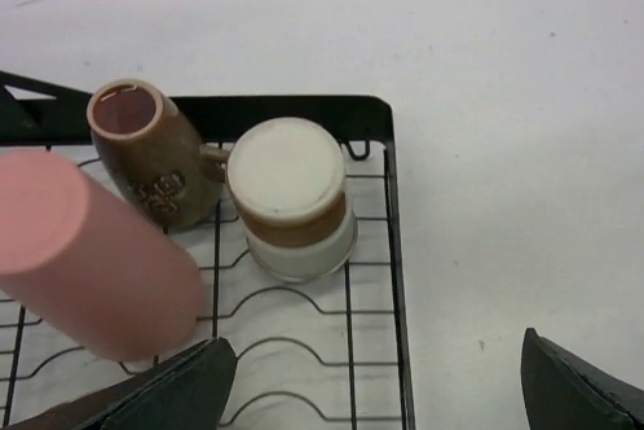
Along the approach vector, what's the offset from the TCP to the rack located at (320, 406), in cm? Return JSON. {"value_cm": 8.2}
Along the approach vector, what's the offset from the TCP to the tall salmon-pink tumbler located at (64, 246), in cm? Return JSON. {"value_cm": 7.5}
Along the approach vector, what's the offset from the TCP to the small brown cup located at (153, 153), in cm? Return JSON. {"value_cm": 17.1}
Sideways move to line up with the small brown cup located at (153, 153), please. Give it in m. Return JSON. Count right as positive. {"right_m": -0.131}
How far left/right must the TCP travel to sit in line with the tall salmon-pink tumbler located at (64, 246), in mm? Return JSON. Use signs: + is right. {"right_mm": -132}
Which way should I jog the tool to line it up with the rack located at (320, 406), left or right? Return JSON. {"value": "left"}
